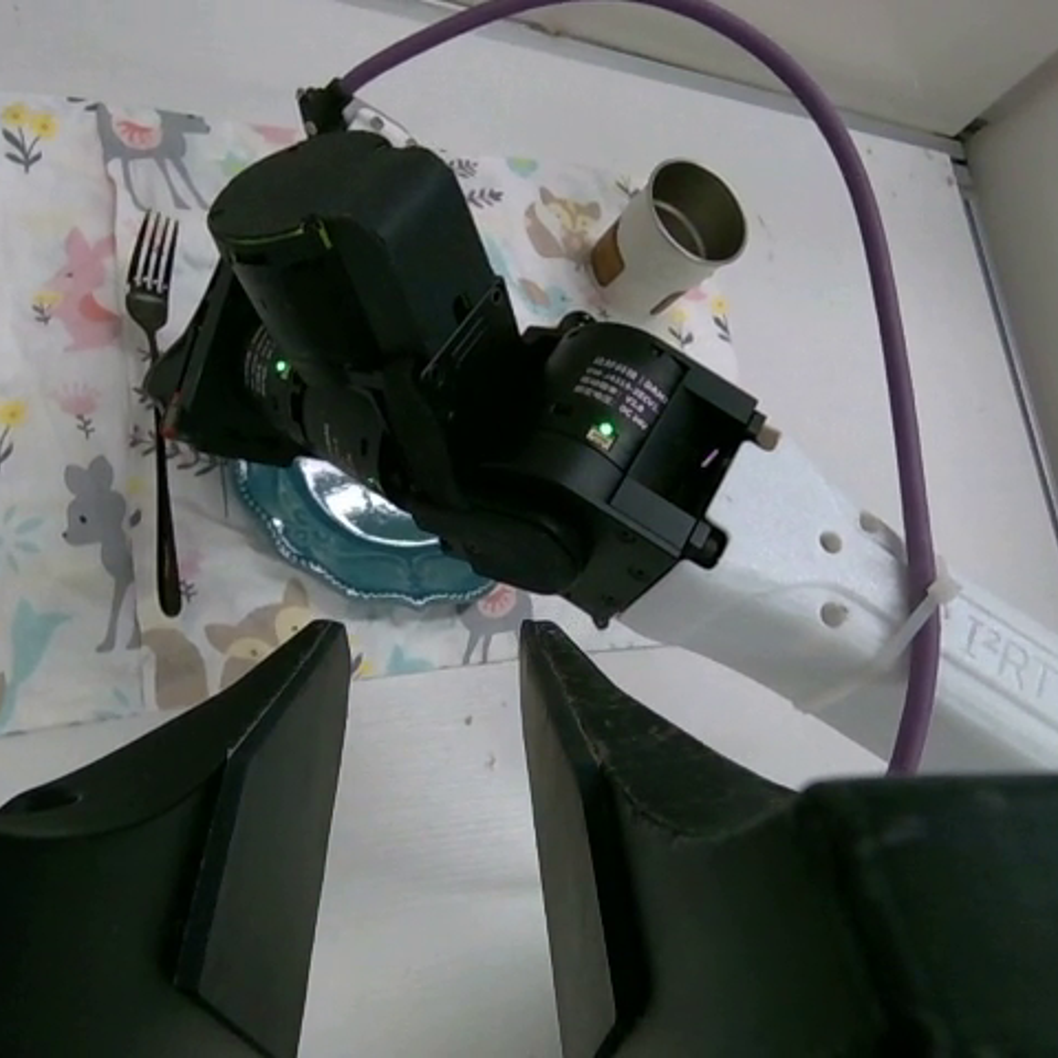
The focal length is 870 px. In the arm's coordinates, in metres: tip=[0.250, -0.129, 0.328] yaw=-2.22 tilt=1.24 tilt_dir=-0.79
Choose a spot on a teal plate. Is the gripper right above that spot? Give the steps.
Teal plate: pixel (331, 527)
Spot straight below the gripper: (210, 763)
Offset right in the image ≈ 0.052 m
Offset up in the image ≈ 0.125 m
Image right, in the arm's axes = (cos(yaw), sin(yaw)) = (cos(-2.22), sin(-2.22)) = (-0.605, -0.797)
Image up, in the arm's axes = (-sin(yaw), cos(yaw)) = (0.797, -0.605)
Move = offset right · image right + offset up · image up = 0.052 · (-0.605, -0.797) + 0.125 · (0.797, -0.605) = (0.068, -0.117) m
New position = tip + move = (0.250, -0.129) + (0.068, -0.117) = (0.318, -0.246) m
Distance to move = √(0.068² + (-0.117)²) = 0.135 m
Lined up (within 0.02 m)? 0.135 ≥ 0.02, so no
